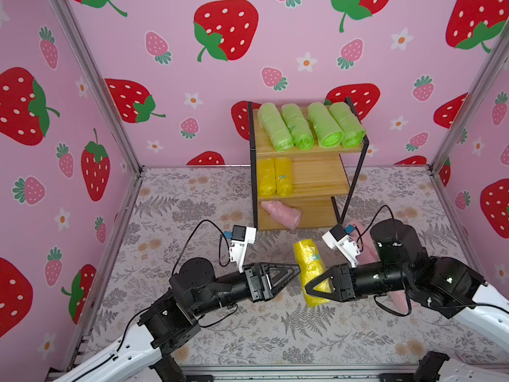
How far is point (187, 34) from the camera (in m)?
0.892
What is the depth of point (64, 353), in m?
0.847
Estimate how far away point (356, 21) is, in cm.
87.0
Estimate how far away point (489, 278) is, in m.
0.988
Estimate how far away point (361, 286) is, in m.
0.570
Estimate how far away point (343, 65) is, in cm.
95.9
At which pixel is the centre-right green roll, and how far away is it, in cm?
(351, 131), 77.5 cm
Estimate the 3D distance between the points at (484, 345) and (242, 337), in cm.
63.7
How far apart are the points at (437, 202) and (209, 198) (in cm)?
82.5
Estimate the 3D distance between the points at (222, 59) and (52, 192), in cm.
58.6
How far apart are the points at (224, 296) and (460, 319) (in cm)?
38.4
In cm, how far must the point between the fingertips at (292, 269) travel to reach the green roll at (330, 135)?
35.1
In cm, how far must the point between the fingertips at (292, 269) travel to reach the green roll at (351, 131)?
37.3
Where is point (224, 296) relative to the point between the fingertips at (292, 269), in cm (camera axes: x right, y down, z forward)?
-12.7, 3.5, -6.1
